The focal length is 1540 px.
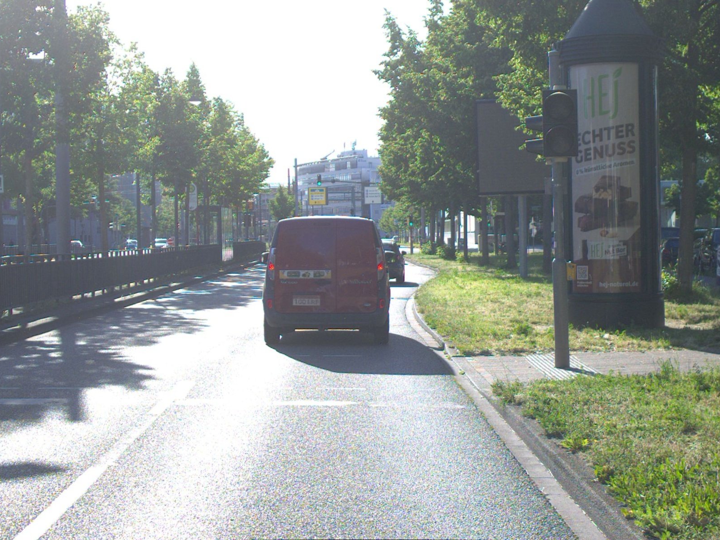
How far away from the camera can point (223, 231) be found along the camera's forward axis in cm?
6942

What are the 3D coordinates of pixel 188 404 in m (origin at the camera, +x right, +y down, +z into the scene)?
(-1.61, 1.25, 14.45)

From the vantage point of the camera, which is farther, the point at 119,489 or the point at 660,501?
the point at 119,489

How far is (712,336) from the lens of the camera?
21.3m

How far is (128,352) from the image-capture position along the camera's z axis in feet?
69.3

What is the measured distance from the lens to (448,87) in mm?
50585

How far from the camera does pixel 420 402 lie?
584 inches

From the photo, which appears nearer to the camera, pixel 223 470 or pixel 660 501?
pixel 660 501

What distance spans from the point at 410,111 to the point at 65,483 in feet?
160

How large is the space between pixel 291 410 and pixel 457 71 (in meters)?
38.3

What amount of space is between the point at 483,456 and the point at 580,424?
91 cm

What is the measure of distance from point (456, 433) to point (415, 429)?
1.26ft

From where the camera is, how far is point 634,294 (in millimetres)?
22936

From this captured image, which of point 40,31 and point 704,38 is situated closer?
point 704,38

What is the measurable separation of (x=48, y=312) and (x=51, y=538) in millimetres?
19652

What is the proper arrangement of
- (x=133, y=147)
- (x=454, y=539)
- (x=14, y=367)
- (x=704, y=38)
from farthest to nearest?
(x=133, y=147), (x=704, y=38), (x=14, y=367), (x=454, y=539)

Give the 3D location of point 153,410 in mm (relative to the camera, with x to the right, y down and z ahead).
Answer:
(-1888, 1271, 14083)

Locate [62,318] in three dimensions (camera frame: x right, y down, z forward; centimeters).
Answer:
(-524, 85, 2717)

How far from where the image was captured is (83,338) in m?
24.0

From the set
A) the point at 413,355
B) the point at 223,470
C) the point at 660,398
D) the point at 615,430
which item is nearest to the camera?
the point at 223,470

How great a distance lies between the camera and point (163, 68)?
40.0 m

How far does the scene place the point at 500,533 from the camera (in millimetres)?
8420

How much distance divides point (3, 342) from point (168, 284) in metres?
23.7
